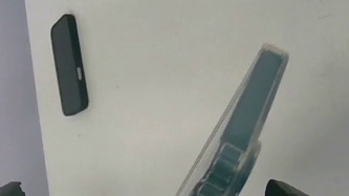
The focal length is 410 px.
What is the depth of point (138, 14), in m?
0.49
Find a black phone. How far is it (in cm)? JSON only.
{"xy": [68, 62], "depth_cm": 63.0}
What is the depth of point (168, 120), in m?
0.47
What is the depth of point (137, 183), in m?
0.53
